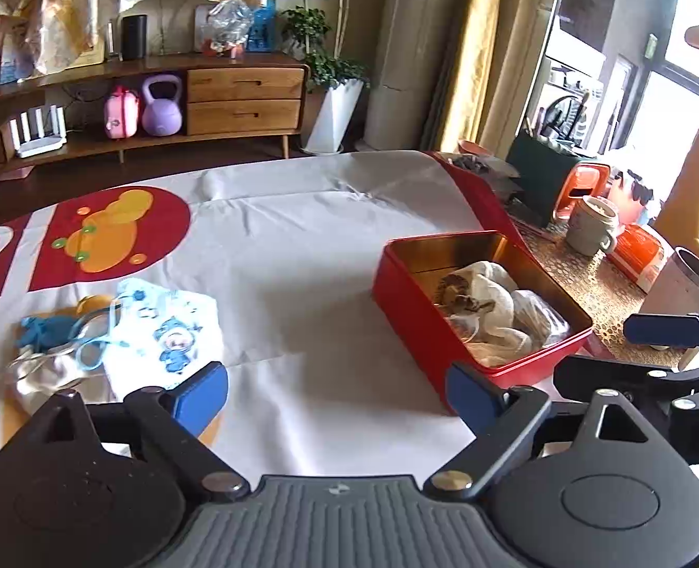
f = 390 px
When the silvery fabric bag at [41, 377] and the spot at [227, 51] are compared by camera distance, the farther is the spot at [227, 51].
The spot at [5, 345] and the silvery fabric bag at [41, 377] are 111 mm apart.
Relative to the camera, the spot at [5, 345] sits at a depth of 273 mm.
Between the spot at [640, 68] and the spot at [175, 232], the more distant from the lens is the spot at [640, 68].
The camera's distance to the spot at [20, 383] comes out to 224 mm.
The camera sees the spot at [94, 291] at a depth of 355 mm.
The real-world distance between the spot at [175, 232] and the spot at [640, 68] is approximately 3149 mm.
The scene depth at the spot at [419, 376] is 352 mm.
